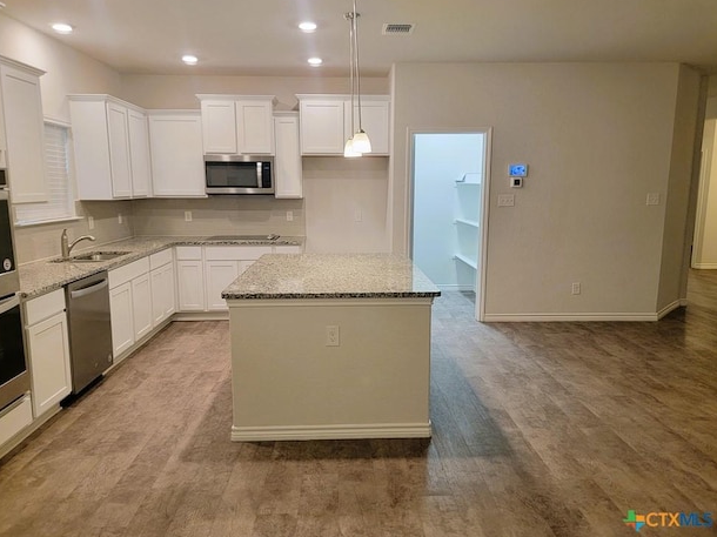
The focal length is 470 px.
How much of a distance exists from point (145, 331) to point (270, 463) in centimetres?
237

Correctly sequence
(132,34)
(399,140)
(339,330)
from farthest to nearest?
(399,140), (132,34), (339,330)

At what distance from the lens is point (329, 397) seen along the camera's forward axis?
109 inches

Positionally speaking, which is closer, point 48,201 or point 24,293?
point 24,293

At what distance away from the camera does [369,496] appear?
2.27 meters

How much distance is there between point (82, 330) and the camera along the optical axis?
3.24 meters

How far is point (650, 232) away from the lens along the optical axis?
198 inches

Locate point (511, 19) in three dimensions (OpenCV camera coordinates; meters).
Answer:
(1.12, -1.82, 3.41)

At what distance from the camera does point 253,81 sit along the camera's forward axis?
5.28 metres

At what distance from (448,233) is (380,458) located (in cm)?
454

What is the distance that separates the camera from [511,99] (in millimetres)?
4751

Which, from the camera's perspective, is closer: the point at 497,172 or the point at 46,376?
the point at 46,376

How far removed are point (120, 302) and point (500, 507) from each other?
3184 millimetres

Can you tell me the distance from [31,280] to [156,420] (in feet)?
3.95

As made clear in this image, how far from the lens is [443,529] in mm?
2055

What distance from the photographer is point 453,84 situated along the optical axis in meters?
4.70

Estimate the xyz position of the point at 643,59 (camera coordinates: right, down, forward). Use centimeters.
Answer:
(279, -205, 460)

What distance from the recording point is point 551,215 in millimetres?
4957

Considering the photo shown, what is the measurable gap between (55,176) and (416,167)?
427cm

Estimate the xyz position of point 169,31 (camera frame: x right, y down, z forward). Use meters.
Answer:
(-1.49, -1.87, 3.66)

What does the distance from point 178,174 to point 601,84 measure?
178 inches

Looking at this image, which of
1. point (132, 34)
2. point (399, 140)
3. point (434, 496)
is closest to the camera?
point (434, 496)

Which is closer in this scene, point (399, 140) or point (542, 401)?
point (542, 401)
